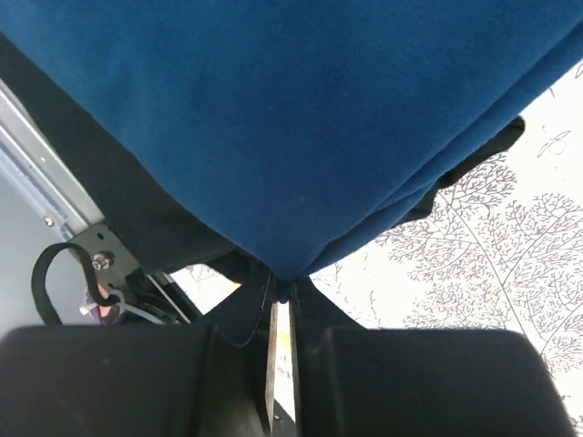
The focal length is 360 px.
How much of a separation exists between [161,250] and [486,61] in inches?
7.09

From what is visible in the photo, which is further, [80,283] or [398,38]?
[80,283]

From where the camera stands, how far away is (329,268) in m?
0.206

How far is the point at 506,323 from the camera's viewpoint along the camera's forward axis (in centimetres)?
18.2

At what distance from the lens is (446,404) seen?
2.9 centimetres

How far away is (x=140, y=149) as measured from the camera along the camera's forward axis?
0.135m

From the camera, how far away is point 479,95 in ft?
0.318

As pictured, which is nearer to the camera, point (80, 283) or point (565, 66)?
point (565, 66)

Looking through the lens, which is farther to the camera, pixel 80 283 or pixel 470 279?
pixel 80 283

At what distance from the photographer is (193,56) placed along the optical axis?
11.5 cm

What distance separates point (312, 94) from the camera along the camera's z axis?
4.32 inches

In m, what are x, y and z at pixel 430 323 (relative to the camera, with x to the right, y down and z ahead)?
(0.082, 0.057, 0.200)

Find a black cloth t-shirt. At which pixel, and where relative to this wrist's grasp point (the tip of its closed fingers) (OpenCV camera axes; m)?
(138, 214), offset (-0.081, -0.022, 0.052)

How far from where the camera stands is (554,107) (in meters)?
0.125

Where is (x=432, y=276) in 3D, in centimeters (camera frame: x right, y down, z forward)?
(7.6, 2.8, 18.3)

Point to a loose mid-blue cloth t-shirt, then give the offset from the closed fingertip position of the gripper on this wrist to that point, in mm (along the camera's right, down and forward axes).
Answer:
(301, 119), offset (7, -50, -36)

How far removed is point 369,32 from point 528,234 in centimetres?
11.3

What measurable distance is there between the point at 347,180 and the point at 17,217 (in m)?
0.322

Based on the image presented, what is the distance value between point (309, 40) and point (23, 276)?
0.409 meters
